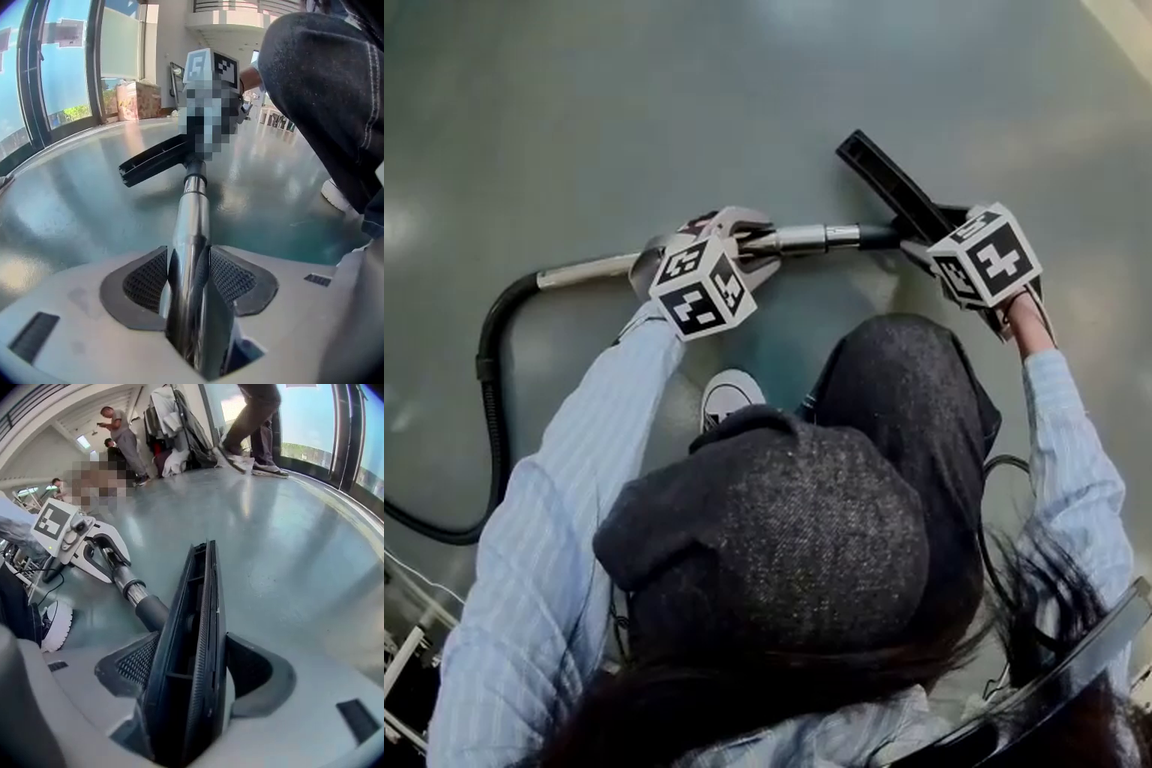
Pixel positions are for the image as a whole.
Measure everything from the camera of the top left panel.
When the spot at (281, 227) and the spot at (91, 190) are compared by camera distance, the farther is the spot at (91, 190).
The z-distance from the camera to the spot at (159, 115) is 64.4in.
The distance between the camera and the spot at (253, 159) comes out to 15.3in.
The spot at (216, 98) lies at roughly 6.2in from the camera.
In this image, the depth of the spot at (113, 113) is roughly 48.9in.
